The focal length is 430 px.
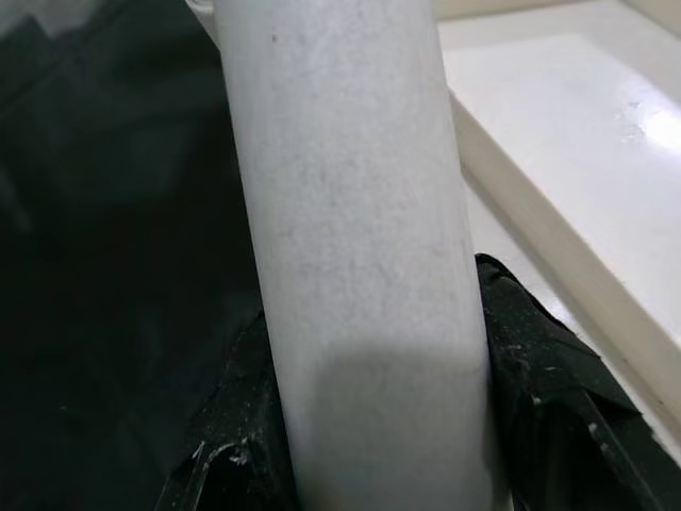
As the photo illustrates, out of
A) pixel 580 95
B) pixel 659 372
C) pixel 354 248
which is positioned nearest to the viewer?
pixel 354 248

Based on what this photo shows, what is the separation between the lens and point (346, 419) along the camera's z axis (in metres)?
0.06

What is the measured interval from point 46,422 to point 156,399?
3.4 cm

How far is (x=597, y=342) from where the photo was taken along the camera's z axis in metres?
0.14

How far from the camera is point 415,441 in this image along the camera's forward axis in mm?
59

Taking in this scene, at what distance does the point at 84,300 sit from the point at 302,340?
13.4cm

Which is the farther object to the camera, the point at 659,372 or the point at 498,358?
the point at 659,372

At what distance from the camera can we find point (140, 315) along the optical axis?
0.16 metres

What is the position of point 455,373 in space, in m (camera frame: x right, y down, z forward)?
(0.016, 0.017, 0.062)

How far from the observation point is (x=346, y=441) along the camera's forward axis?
0.06 meters

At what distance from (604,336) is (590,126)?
0.09 meters

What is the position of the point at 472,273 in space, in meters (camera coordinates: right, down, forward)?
(0.020, 0.003, 0.066)

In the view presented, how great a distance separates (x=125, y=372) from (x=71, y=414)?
0.02 metres

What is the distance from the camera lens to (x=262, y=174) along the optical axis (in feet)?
0.20

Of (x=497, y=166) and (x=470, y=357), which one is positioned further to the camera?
(x=497, y=166)

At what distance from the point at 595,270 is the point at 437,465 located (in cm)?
11.7

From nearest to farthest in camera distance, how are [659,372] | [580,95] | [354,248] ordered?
[354,248], [659,372], [580,95]

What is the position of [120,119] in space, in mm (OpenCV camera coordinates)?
(-102, -61, 199)

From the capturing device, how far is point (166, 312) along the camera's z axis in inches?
6.15

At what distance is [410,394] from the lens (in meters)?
0.06

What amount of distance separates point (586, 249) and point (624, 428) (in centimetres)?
11.0

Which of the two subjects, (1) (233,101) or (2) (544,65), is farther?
(2) (544,65)

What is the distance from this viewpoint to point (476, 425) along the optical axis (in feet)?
0.21
